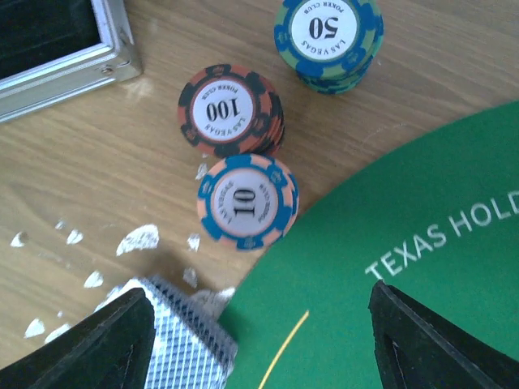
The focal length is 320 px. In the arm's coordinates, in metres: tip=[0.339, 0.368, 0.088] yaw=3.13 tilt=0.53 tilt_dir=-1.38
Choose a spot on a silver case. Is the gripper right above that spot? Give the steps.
Silver case: at (96, 66)
Going straight down, the gripper lands at: (278, 266)
Offset right in the image ≈ -0.089 m
Offset up in the image ≈ 0.102 m
Image right, in the arm's axes = (cos(yaw), sin(yaw)) = (cos(3.13), sin(3.13)) = (-1.000, 0.012)
Image up, in the arm's axes = (-sin(yaw), cos(yaw)) = (-0.012, -1.000)
Move = offset right × image right + offset up × image up = -0.089 × (-1.000, 0.012) + 0.102 × (-0.012, -1.000) = (0.088, -0.103) m
New position = tip + move = (0.339, 0.368) + (0.088, -0.103) = (0.427, 0.265) m
Distance to move = √(0.088² + (-0.103)²) = 0.135 m
Lined up (within 0.02 m)? 0.135 ≥ 0.02, so no
